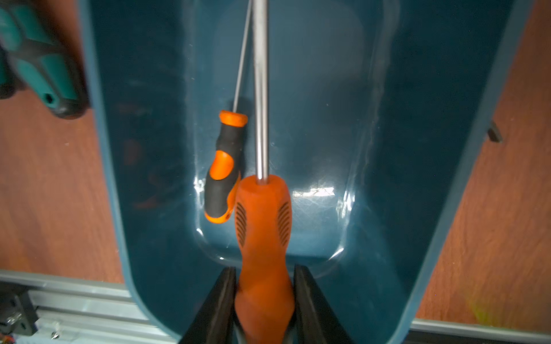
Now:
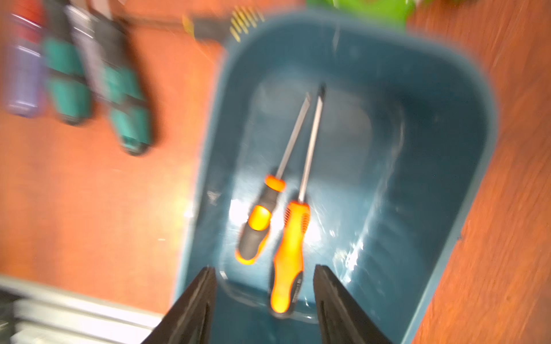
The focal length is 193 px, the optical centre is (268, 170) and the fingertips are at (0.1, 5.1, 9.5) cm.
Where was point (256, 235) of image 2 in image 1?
[219, 186]
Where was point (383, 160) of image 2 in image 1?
[375, 55]
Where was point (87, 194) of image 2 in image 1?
[48, 176]
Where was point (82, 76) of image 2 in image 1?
out of view
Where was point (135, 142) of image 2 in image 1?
[57, 98]
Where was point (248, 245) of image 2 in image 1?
[213, 200]
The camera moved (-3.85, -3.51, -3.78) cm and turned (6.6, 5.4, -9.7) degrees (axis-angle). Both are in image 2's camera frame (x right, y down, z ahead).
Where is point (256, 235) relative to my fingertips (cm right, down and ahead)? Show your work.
Match in image 1: (219, 186)
Lens distortion: small
Corrected for the turn = (219, 186) rotated by (-6.6, -5.4, 9.7) degrees = (194, 199)
Disparity in x = 194 - 256 = -62 px
Pixels from centre = 194 - 268 = -74 px
Depth = (focal length * move right - pixels from centre * move ahead) / disparity = (193 * (-3.85) - (-74) * (-3.78)) / (-62) = (-743.05 - 279.72) / (-62) = -1022.77 / (-62) = 16.5 cm
Right of the camera ≈ -1.1 cm
Down from the camera ≈ 5.2 cm
From the fingertips = (right, down, depth) - fingertips = (-1.1, 5.2, 16.5) - (0.1, 5.1, 9.5) = (-1.2, 0.1, 7.0) cm
Would closing now pinch that exact spot? no
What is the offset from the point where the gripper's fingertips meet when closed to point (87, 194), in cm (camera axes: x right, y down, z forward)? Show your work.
Match in image 1: (48, 176)
Lens distortion: small
Corrected for the turn = (48, 176) rotated by (-6.6, -5.4, 9.7) degrees = (2, 157)
Disparity in x = 2 - 87 = -85 px
Pixels from centre = 2 - 268 = -266 px
Depth = (focal length * move right - pixels from centre * move ahead) / disparity = (193 * (-3.85) - (-266) * (-3.78)) / (-85) = (-743.05 - 1005.48) / (-85) = -1748.53 / (-85) = 20.6 cm
Right of the camera ≈ -19.4 cm
Down from the camera ≈ 2.4 cm
From the fingertips = (right, down, depth) - fingertips = (-19.4, 2.4, 20.6) - (0.1, 5.1, 9.5) = (-19.5, -2.7, 11.1) cm
Would closing now pinch that exact spot? no
